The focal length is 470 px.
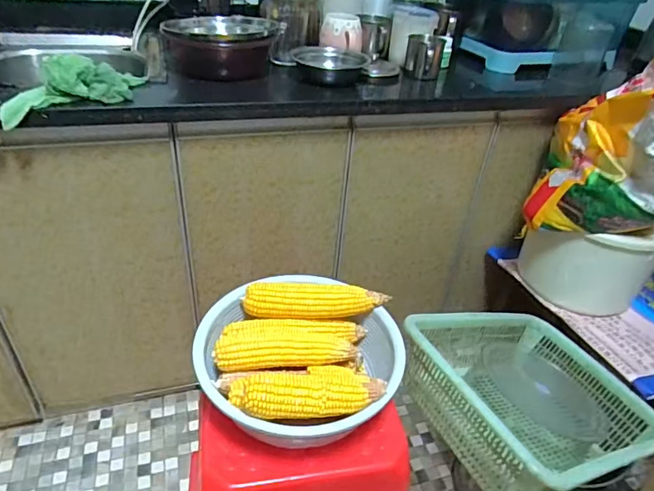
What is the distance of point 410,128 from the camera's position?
0.963 m

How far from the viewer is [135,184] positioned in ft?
2.875

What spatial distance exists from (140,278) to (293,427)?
1.881 feet

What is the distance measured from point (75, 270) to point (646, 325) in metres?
1.231

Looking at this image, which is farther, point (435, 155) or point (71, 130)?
point (435, 155)

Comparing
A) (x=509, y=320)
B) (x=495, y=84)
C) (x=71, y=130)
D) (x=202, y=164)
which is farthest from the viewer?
(x=495, y=84)

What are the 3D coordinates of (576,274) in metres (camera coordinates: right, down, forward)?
(0.580, 0.066, 1.094)

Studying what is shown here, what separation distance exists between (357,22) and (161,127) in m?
0.504

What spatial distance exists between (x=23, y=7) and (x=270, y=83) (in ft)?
2.042

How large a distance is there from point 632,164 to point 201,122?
81.0 cm

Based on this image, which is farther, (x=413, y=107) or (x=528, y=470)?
(x=413, y=107)

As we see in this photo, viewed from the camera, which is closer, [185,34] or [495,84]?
[185,34]

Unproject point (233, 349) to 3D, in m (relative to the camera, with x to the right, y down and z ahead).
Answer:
(-0.128, 0.142, 0.646)

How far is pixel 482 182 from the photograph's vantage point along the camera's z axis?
114.4cm

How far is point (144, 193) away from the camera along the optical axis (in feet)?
2.921

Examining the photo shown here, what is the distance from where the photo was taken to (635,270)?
1.011 meters

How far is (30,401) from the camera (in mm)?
1100

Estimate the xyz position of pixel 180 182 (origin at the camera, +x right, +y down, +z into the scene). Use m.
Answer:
(-0.278, -0.121, 0.896)

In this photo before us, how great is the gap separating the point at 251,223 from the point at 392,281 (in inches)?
16.28

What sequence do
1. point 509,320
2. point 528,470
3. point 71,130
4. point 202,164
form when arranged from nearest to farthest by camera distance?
1. point 528,470
2. point 71,130
3. point 202,164
4. point 509,320

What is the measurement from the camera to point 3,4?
107.2 centimetres

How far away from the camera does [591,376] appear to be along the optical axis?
96.8 cm

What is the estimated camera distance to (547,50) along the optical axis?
1.163 metres
